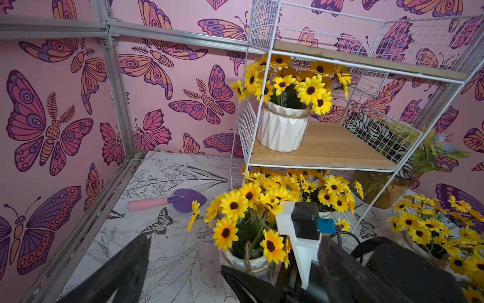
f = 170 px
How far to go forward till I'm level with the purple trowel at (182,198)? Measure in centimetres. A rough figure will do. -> Roughly 32 cm
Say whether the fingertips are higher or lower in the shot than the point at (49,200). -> Lower
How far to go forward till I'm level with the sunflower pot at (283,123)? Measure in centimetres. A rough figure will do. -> Roughly 22 cm
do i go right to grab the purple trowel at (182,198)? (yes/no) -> No
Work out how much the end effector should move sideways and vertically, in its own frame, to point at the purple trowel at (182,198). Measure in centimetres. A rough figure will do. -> 15 cm to the left and 26 cm down
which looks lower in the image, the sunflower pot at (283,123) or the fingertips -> The fingertips
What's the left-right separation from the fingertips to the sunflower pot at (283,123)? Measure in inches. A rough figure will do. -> 3 in to the right
